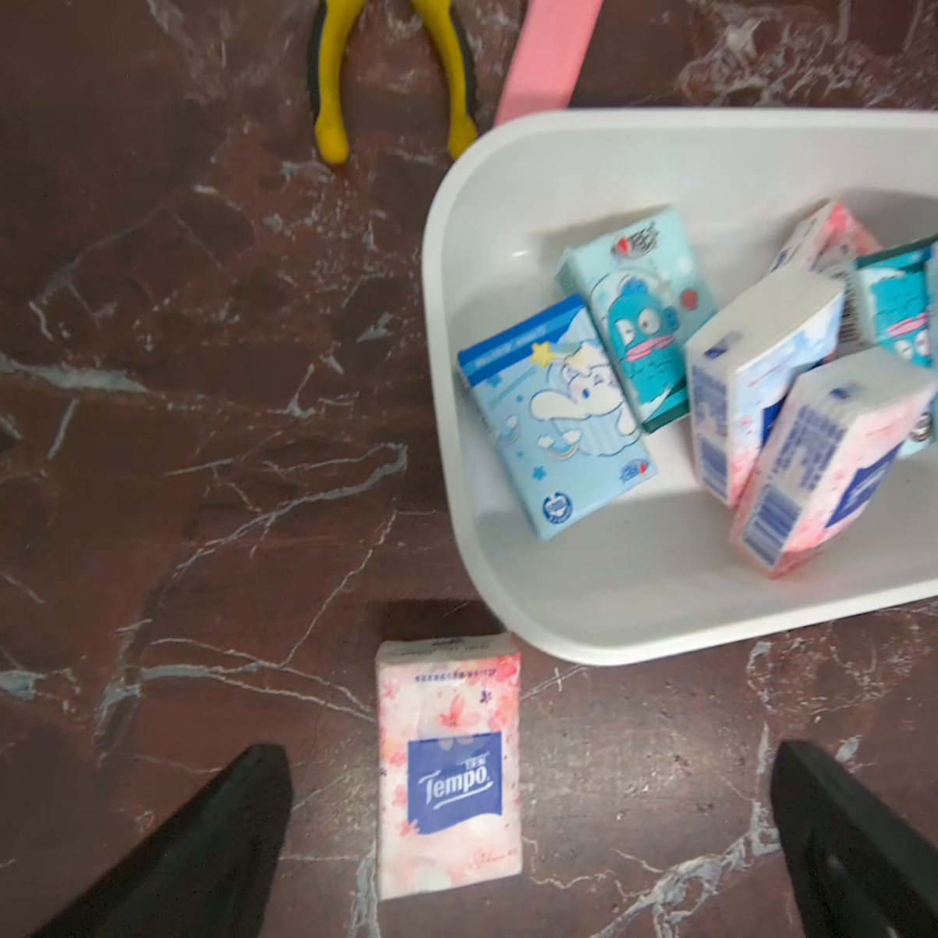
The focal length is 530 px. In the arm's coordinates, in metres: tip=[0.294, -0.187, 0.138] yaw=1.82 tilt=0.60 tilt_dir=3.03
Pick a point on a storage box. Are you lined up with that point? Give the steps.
Storage box: pixel (592, 628)
Where the gripper would land if it went straight down: (463, 635)
Offset right in the picture ≈ 0.037 m
Offset up in the picture ≈ 0.008 m
Picture right, in the arm's axes = (cos(yaw), sin(yaw)) = (cos(1.82), sin(1.82)) = (-0.247, 0.969)
Picture up, in the arm's axes = (-sin(yaw), cos(yaw)) = (-0.969, -0.247)
Move = offset right × picture right + offset up × picture up = 0.037 × (-0.247, 0.969) + 0.008 × (-0.969, -0.247) = (-0.017, 0.034) m
Target = tip + move = (0.294, -0.187) + (-0.017, 0.034) = (0.277, -0.153) m
Length of the move = √((-0.017)² + 0.034²) = 0.038 m
Lined up (within 0.02 m)? 0.038 ≥ 0.02, so no
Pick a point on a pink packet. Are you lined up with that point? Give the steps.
Pink packet: pixel (448, 760)
Where the gripper would land if it went straight down: (463, 635)
Offset right in the picture ≈ -0.006 m
Offset up in the picture ≈ -0.037 m
Picture right, in the arm's axes = (cos(yaw), sin(yaw)) = (cos(1.82), sin(1.82)) = (-0.247, 0.969)
Picture up, in the arm's axes = (-sin(yaw), cos(yaw)) = (-0.969, -0.247)
Move = offset right × picture right + offset up × picture up = -0.006 × (-0.247, 0.969) + (-0.037) × (-0.969, -0.247) = (0.037, 0.003) m
Target = tip + move = (0.294, -0.187) + (0.037, 0.003) = (0.331, -0.184) m
Length of the move = √(0.037² + 0.003²) = 0.037 m
Lined up (within 0.02 m)? 0.037 ≥ 0.02, so no
